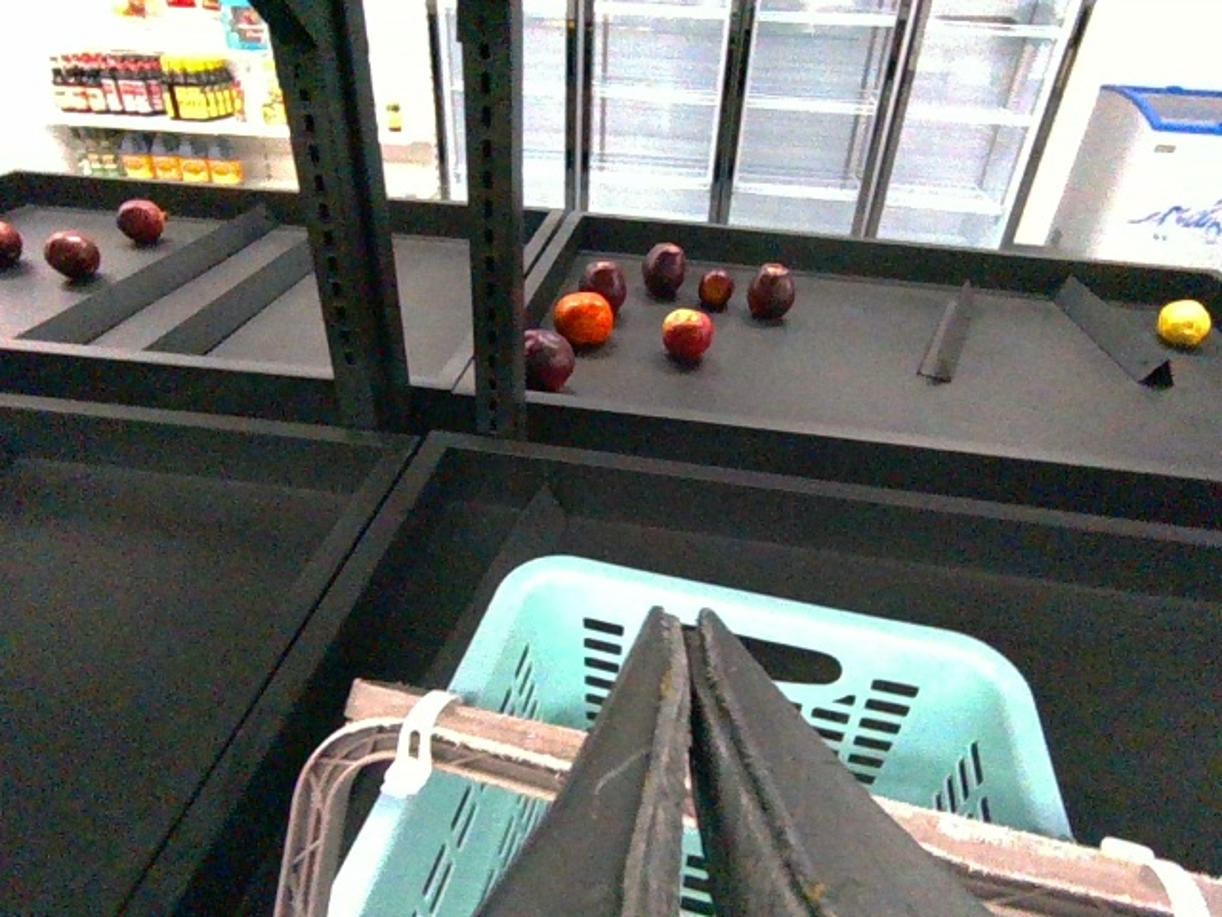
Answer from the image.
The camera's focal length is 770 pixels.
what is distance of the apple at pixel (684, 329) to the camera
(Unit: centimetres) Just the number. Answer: 111.4
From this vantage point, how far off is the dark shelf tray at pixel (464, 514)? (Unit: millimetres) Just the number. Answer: 793
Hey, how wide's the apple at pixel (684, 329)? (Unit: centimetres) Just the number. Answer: 7.3
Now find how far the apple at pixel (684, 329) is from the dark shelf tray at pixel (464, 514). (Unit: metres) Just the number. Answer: 0.483
